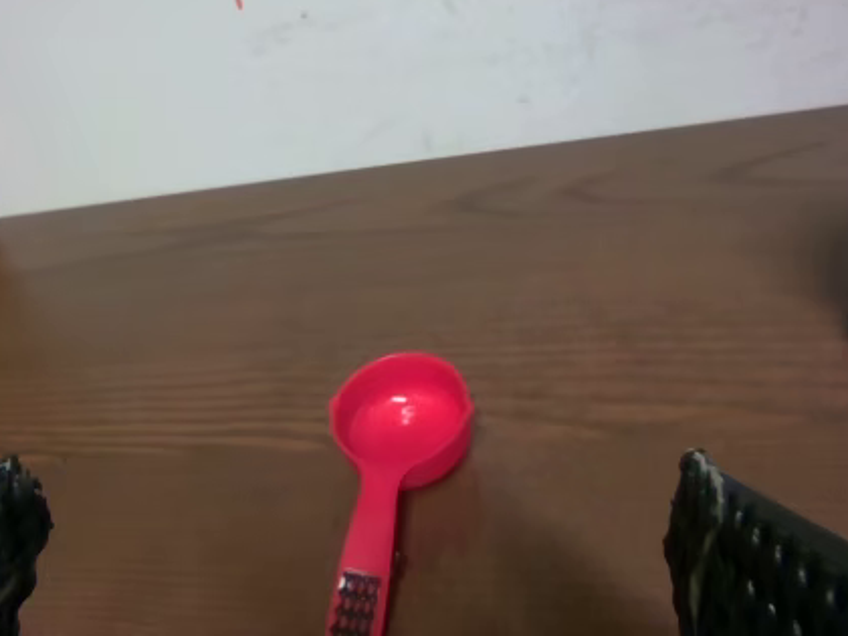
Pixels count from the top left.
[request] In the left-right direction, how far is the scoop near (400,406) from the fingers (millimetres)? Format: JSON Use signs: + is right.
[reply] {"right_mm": 19}
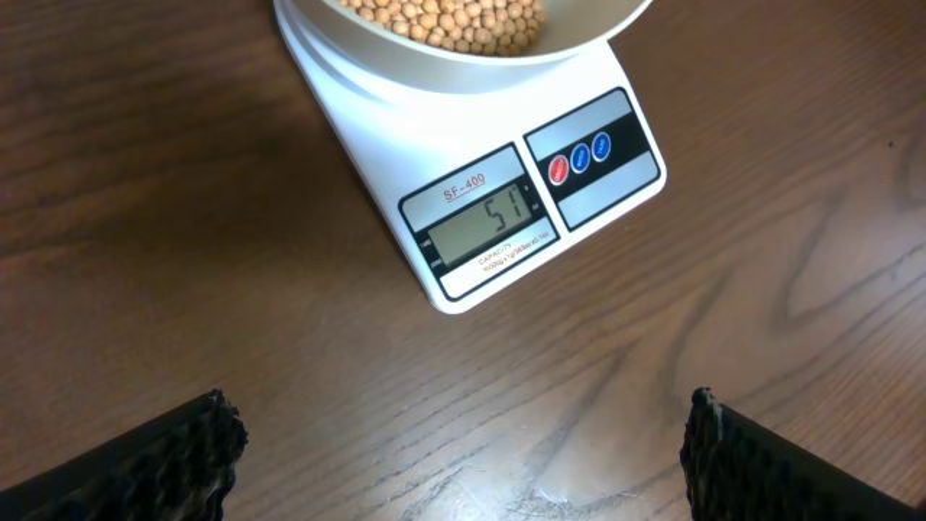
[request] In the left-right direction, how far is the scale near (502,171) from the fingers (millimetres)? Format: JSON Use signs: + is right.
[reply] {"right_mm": 18}
